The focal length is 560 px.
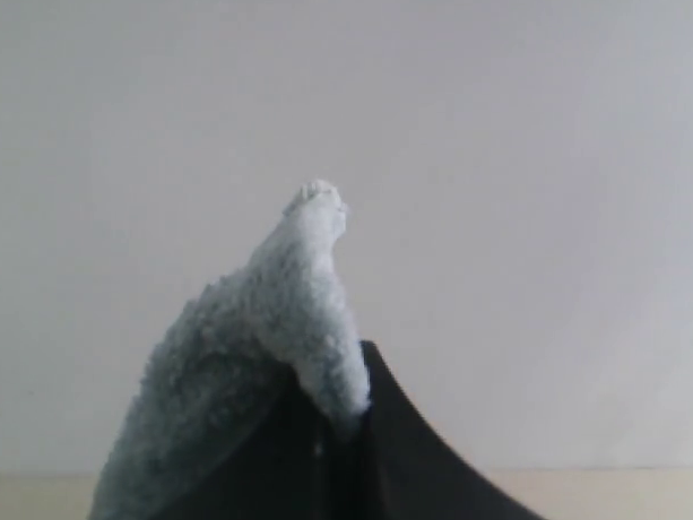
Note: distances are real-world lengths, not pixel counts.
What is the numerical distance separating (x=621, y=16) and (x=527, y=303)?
28.4 centimetres

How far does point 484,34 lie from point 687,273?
0.34 m

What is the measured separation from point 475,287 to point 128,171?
1.157ft

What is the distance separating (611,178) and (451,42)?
20.7cm

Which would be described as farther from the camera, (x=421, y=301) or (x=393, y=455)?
(x=421, y=301)

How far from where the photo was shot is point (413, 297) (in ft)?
1.89

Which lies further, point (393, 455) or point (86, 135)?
point (86, 135)

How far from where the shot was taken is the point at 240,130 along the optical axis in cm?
48.7

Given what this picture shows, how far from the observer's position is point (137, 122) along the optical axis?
0.47m

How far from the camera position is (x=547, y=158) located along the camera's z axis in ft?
1.73

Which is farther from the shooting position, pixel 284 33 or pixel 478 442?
pixel 478 442

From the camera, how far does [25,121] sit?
460 millimetres

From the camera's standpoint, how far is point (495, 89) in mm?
499

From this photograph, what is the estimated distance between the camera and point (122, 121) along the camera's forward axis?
0.47m

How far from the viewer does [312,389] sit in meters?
0.10

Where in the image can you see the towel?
(291, 313)

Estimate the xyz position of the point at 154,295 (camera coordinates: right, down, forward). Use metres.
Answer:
(-0.184, 0.034, 0.537)

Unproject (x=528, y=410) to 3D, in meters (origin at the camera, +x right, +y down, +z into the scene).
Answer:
(0.208, 0.172, 0.651)
